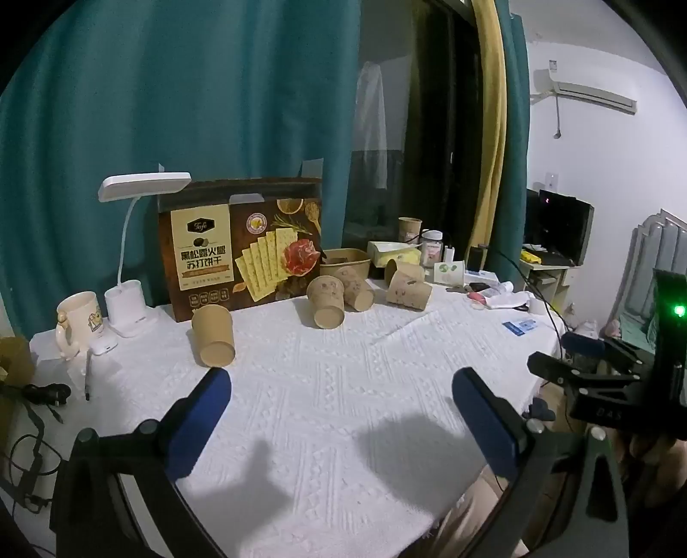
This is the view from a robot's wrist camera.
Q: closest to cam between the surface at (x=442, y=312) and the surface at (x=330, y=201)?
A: The surface at (x=442, y=312), it seems.
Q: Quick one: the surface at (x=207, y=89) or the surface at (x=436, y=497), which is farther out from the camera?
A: It's the surface at (x=207, y=89).
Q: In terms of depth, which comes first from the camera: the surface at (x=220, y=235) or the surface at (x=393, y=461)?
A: The surface at (x=393, y=461) is in front.
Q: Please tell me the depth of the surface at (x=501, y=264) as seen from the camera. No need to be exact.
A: The depth is 109 cm.
